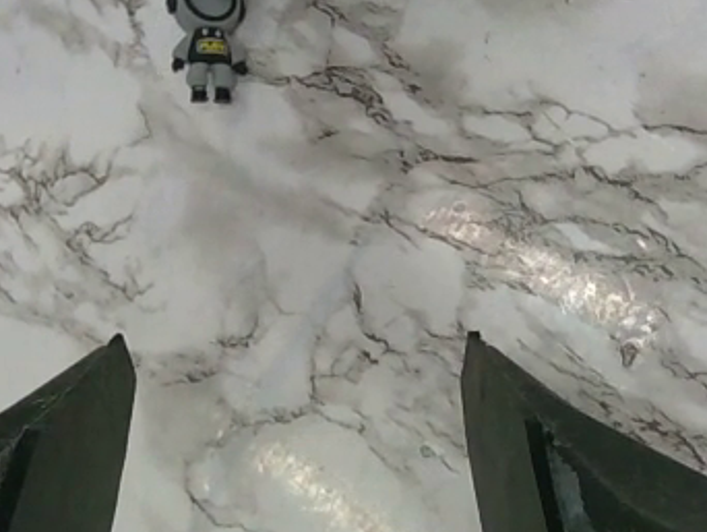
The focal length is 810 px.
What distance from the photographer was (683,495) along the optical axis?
0.08 metres

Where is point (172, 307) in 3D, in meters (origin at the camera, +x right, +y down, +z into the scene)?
(-0.071, 0.016, 0.317)

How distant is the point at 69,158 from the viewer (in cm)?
35.5

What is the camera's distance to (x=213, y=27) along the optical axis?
0.33 meters

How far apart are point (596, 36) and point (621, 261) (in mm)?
77

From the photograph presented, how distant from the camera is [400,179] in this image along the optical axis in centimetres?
28.8

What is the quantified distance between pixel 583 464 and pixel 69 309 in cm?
28.7

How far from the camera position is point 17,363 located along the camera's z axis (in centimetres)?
34.4

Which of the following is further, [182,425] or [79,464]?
[182,425]

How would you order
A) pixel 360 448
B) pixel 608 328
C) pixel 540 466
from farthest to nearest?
pixel 360 448, pixel 608 328, pixel 540 466

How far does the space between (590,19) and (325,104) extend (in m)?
0.10

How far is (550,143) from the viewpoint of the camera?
26.9 centimetres

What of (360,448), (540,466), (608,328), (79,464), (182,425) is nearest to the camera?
(540,466)

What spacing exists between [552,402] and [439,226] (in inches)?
6.59

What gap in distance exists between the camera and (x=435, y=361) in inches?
10.62

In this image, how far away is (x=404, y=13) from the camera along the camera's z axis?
30.0 centimetres

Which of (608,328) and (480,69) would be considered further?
(480,69)

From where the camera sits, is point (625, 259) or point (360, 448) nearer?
point (625, 259)

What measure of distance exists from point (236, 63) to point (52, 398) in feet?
0.77

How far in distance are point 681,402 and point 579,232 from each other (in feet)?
0.19

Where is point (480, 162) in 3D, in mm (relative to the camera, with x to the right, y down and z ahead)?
(43, -35, 277)

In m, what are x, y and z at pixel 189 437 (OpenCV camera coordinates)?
(-0.061, 0.064, 0.302)

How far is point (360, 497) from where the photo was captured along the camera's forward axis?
0.889ft
